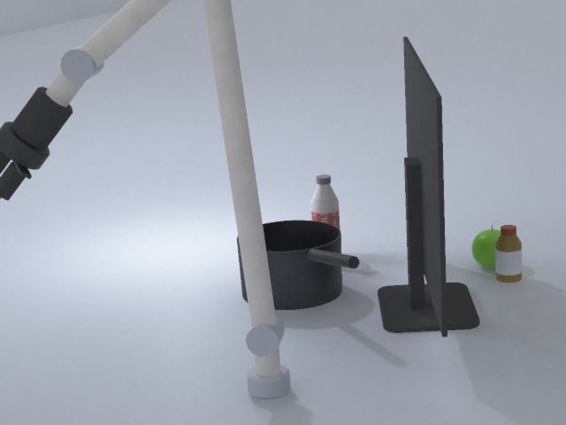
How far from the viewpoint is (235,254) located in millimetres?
2609

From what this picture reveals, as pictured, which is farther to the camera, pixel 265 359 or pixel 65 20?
pixel 65 20

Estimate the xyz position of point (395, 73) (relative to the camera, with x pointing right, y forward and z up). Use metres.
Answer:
(0.423, 4.575, 0.519)

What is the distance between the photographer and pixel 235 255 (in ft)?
8.542

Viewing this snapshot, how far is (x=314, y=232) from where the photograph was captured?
2417mm

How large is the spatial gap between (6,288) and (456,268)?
35.93 inches

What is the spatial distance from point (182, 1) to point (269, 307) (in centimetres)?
570.2

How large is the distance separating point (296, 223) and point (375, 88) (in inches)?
78.00

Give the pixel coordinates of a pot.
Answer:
(302, 267)

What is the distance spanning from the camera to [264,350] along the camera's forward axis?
1.884 meters

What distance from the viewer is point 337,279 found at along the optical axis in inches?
90.98

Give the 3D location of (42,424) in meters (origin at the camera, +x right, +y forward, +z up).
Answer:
(-0.367, 1.867, -0.324)

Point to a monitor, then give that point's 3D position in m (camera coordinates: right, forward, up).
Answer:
(424,220), at (0.247, 2.128, -0.015)

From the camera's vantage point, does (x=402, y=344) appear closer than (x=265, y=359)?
No

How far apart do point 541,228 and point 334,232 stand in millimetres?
541

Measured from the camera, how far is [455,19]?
5.881 meters

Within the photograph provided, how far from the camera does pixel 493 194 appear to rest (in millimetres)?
2935

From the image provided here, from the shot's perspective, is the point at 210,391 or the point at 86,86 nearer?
the point at 210,391

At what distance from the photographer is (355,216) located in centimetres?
282.7
